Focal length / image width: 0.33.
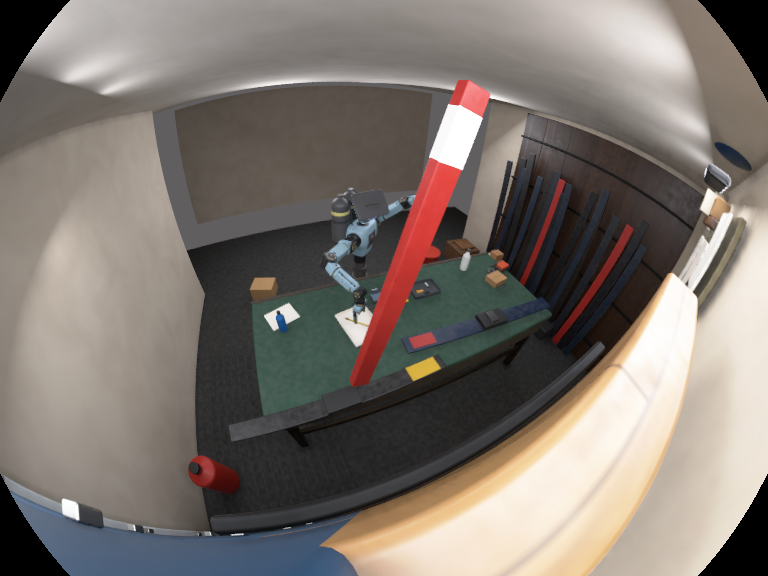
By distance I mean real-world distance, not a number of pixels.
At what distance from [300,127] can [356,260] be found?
396.3 cm

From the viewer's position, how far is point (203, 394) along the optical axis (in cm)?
196.2

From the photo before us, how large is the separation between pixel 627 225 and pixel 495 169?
6.872ft

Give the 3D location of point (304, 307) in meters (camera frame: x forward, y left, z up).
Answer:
(1.839, 0.589, -0.144)

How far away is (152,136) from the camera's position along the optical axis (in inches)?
59.17

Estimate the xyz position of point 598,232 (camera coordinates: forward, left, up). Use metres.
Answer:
(2.047, -2.312, 0.598)

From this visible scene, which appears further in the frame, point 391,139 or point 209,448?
point 391,139

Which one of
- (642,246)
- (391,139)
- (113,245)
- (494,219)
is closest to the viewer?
(113,245)

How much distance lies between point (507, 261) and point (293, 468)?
144.21 inches

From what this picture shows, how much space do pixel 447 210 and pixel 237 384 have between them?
523.7 centimetres

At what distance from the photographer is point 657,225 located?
53.79 inches

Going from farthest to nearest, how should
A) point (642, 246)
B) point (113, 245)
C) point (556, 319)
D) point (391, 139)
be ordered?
1. point (391, 139)
2. point (556, 319)
3. point (642, 246)
4. point (113, 245)

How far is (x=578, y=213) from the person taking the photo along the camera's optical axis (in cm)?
221.6

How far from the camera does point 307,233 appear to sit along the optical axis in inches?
170.85

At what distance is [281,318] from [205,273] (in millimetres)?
2805

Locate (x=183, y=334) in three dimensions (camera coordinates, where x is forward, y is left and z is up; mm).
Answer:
(2070, 2080, -482)

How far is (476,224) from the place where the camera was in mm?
3951

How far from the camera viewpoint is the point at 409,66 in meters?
1.25

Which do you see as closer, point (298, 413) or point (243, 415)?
point (298, 413)

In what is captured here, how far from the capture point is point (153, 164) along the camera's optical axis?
1.62 meters

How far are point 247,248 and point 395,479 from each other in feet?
14.56

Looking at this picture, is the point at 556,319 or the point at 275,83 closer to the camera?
the point at 275,83

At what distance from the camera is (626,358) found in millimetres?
116
